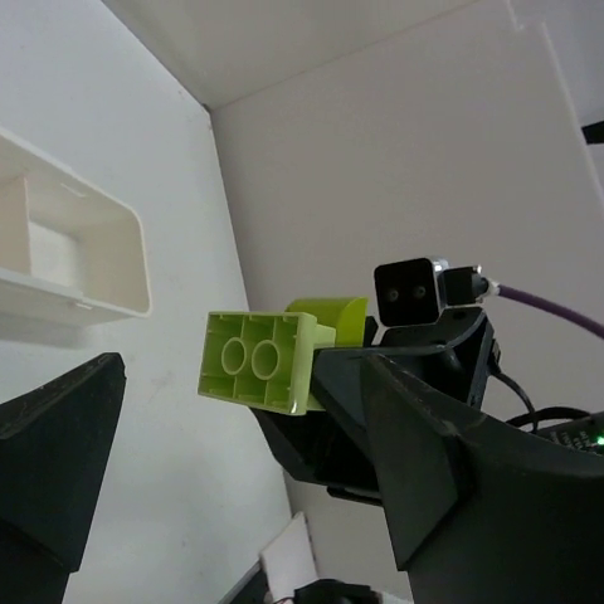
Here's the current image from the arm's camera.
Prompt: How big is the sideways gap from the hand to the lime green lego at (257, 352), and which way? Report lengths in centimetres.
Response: Right by 0.3 centimetres.

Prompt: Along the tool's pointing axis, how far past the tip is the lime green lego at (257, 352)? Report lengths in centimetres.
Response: 1.2 centimetres.

